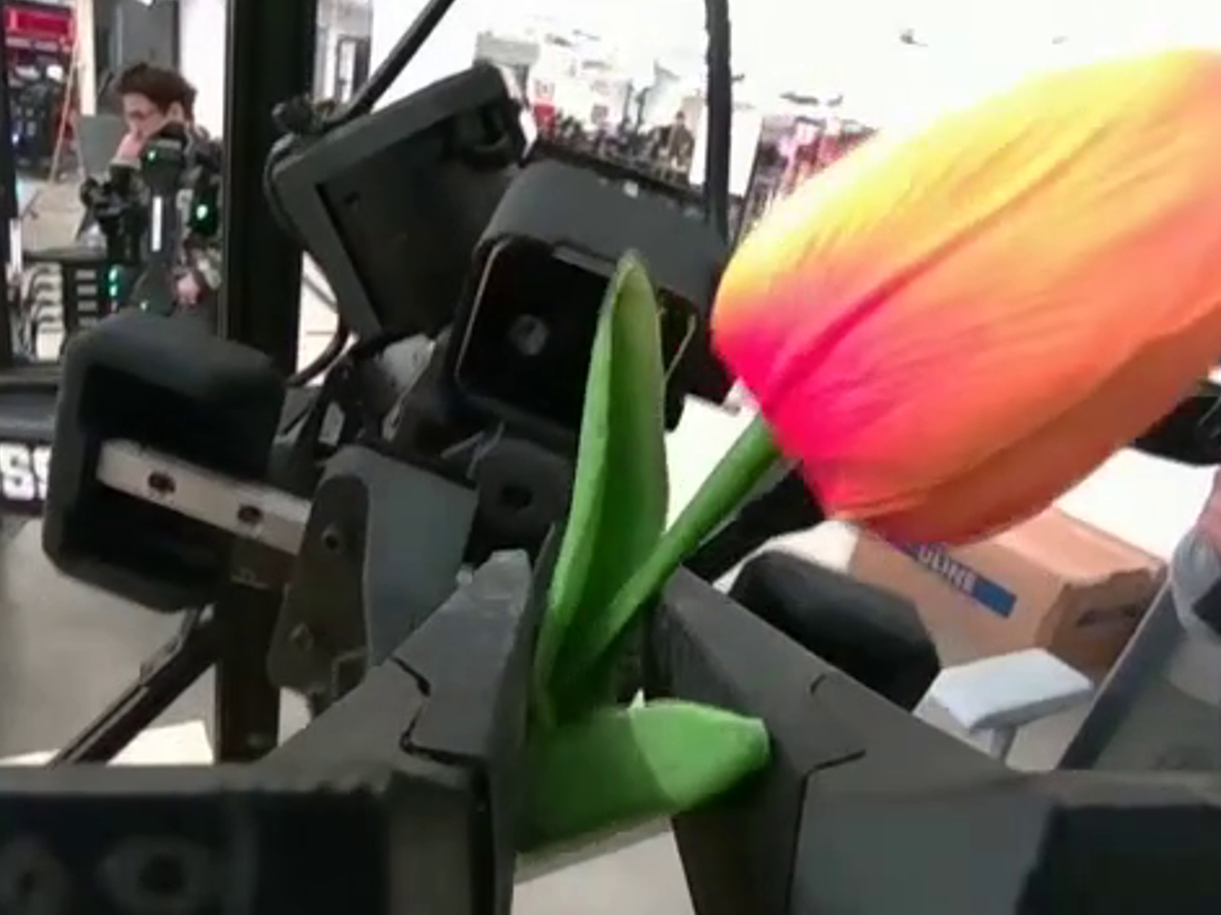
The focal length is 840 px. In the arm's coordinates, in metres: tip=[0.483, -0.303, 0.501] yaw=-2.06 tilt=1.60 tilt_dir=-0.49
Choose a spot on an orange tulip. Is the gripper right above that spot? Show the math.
Orange tulip: pixel (1033, 255)
Going straight down, the gripper lands at: (596, 601)
Error right in the image: about 0.028 m
Error up in the image: about -0.023 m, ignoring height (the point only appears above the landing spot because of the viewpoint)
Image right, in the arm's axes = (cos(yaw), sin(yaw)) = (cos(-2.06), sin(-2.06)) = (-0.470, -0.883)
Image up, in the arm's axes = (-sin(yaw), cos(yaw)) = (0.883, -0.470)
Move = error right * image right + error up * image up = 0.028 * (-0.470, -0.883) + (-0.023) * (0.883, -0.470) = (-0.033, -0.014) m
Target = tip + move = (0.483, -0.303) + (-0.033, -0.014) = (0.450, -0.317) m
Distance to move = sqrt((-0.033)^2 + (-0.014)^2) = 0.036 m
Lined up (within 0.02 m)? 0.036 >= 0.02, so no
